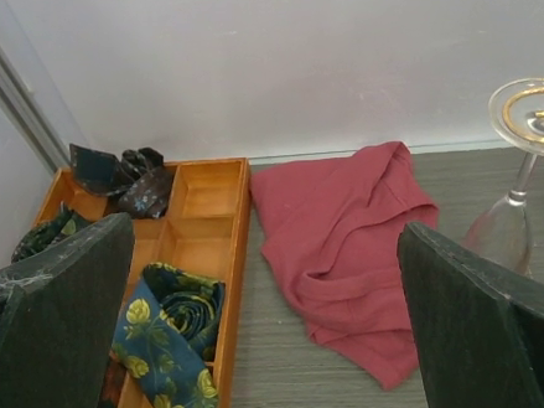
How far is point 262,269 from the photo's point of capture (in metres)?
0.559

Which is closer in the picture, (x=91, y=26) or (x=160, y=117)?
(x=91, y=26)

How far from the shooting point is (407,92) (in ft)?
1.930

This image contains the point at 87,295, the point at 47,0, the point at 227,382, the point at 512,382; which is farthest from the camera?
the point at 47,0

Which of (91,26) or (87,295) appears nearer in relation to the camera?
(87,295)

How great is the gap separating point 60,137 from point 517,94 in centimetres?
58.2

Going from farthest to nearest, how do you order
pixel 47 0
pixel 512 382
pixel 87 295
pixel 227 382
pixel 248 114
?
pixel 248 114
pixel 47 0
pixel 227 382
pixel 87 295
pixel 512 382

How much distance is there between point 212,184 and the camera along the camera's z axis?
0.634 meters

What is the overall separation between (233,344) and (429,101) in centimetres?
37.0

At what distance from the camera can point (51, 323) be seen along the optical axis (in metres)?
0.097

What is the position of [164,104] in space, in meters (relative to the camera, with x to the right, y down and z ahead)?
(-0.139, -0.128, 0.618)

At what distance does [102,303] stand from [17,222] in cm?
57.4

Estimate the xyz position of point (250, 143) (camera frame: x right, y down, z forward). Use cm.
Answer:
(-2.9, -8.4, 66.4)

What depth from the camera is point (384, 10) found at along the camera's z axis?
50.5 cm

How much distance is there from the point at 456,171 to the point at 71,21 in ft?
1.605

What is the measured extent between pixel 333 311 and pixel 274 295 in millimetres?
85

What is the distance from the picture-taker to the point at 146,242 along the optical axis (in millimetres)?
582

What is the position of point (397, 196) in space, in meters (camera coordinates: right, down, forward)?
(0.145, -0.009, 0.565)

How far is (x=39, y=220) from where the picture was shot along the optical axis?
593mm

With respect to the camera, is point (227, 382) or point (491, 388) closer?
point (491, 388)

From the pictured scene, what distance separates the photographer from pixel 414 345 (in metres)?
0.466

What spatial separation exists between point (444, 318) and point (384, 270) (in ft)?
1.302

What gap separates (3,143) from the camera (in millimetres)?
600
